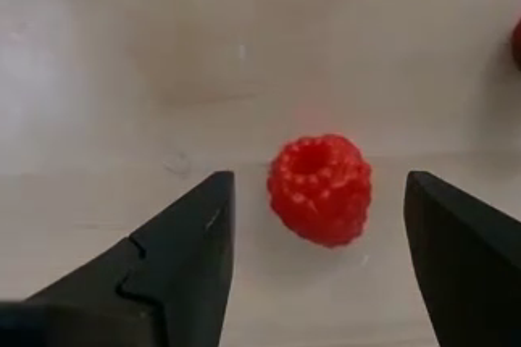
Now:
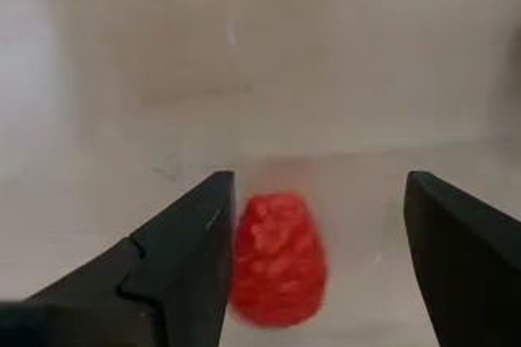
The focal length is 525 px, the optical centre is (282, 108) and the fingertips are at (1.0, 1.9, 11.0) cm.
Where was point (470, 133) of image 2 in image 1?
[450, 145]
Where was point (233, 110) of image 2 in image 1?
[238, 115]
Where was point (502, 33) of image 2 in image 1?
[478, 57]
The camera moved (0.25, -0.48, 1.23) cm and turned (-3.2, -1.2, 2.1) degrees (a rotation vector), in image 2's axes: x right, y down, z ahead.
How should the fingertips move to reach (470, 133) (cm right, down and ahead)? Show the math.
Same point in image 1: (450, 145)
Lens distortion: small
With the camera's turn undone = (450, 145) rotated by (3.2, 1.2, -2.1) degrees = (463, 109)
Disparity in y = 109 − 133 = -24 px
Pixels from centre = 109 − 108 = 1 px
Depth = (focal length × move down − pixels from centre × move ahead) / disparity = (525 × (-0.48) − 1 × 1.23) / (-24) = (-252 − 1.23) / (-24) = -253.23 / (-24) = 10.6 cm
Right of the camera = (x − centre x) × depth / focal length = (470 − 282) × 10.6 / 525 = 3.8 cm
Down from the camera = (y − centre y) × depth / focal length = (133 − 108) × 10.6 / 525 = 0.5 cm
From the fingertips = (right, down, depth) − fingertips = (3.8, 0.5, 10.6) − (1.0, 1.9, 11.0) = (2.8, -1.4, -0.4) cm
Is that point where the fingertips would close? maybe
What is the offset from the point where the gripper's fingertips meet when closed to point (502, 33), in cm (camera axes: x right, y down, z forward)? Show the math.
Same point in image 1: (478, 57)
Lens distortion: small, but the point shifts too little to triangulate reliably
Depth by eye ≈ 10.4 cm
Right of the camera = (x − centre x) × depth / focal length = (502 − 282) × 10.4 / 525 = 4.4 cm
Down from the camera = (y − centre y) × depth / focal length = (33 − 108) × 10.4 / 525 = -1.5 cm
From the fingertips = (right, down, depth) − fingertips = (4.4, -1.5, 10.4) − (1.0, 1.9, 11.0) = (3.4, -3.4, -0.6) cm
Is that point where the fingertips would close? no
